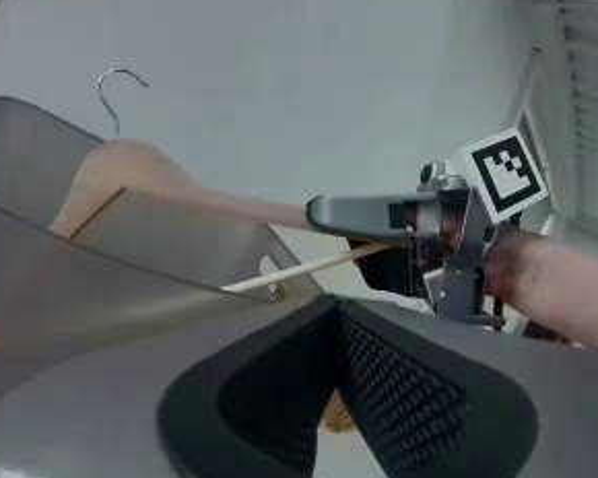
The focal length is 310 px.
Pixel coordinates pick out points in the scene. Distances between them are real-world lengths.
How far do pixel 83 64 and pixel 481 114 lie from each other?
62.87 inches

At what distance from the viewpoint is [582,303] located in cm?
20.6

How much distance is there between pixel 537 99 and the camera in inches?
70.81

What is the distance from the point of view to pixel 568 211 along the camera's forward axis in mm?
3804

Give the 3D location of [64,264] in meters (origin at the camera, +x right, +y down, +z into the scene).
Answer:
(-0.141, 0.023, 0.174)

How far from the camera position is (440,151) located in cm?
121.8

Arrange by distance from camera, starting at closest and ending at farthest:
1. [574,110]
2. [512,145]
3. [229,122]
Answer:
1. [512,145]
2. [229,122]
3. [574,110]

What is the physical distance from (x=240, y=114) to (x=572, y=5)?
2.001 metres

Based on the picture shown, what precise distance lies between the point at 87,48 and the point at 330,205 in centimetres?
57.6

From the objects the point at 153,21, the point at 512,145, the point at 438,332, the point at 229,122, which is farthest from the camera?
the point at 229,122

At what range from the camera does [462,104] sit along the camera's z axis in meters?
1.166

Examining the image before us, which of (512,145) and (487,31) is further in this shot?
(487,31)

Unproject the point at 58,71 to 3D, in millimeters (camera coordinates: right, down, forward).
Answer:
(-463, -279, 455)

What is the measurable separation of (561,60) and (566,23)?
0.928ft

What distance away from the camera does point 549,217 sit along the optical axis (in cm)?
392.2

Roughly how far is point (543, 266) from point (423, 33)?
985 mm

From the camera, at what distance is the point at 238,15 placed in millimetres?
558

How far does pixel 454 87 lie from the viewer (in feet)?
3.539

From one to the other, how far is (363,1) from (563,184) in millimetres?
3941

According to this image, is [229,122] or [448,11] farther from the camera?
[448,11]

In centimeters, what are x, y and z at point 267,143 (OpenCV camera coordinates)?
(-8.5, -23.9, 76.3)

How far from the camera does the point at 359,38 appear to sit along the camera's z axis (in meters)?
0.740

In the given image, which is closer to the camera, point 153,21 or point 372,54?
point 153,21
